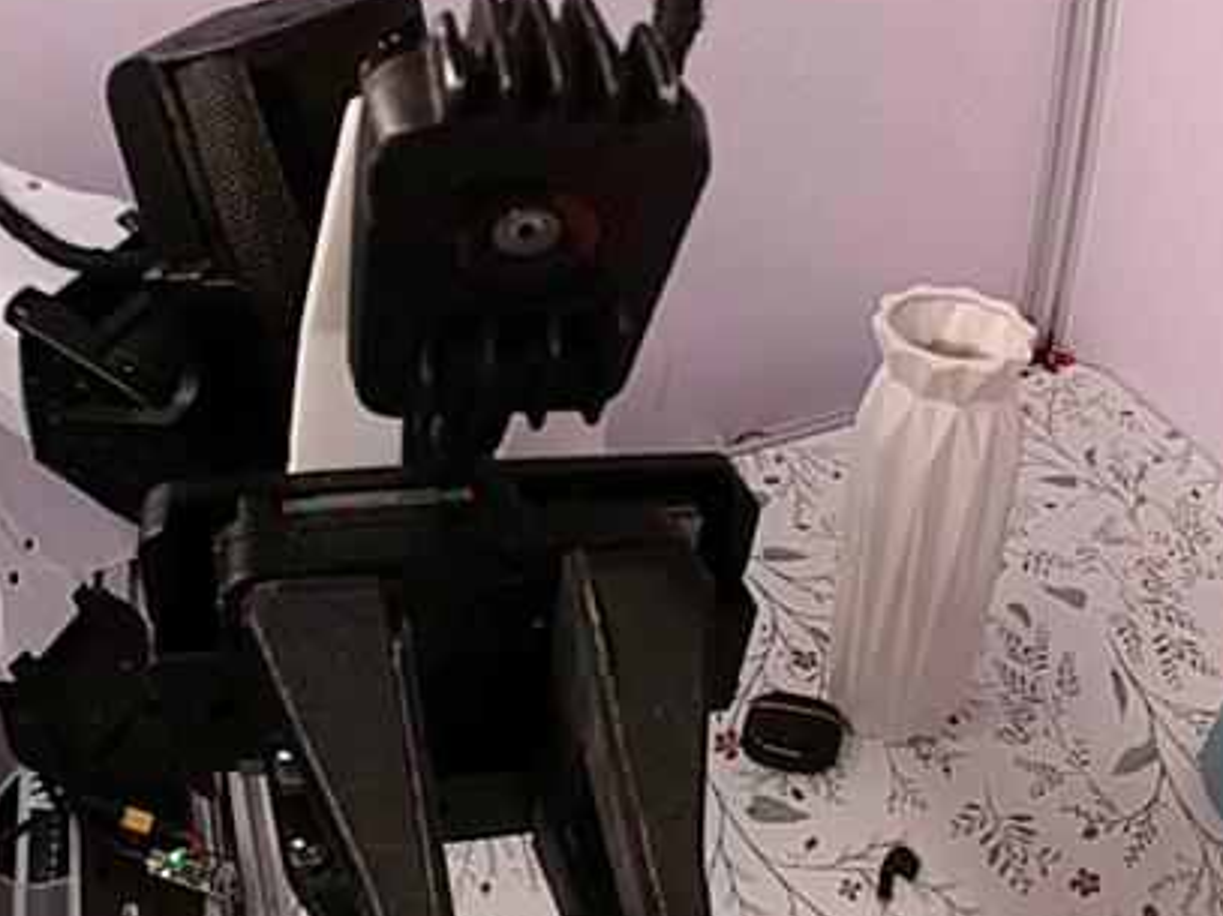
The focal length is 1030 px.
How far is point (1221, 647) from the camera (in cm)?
56.6
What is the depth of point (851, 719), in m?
0.546
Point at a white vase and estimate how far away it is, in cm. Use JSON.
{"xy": [936, 506], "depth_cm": 42.9}
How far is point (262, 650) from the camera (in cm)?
12.9
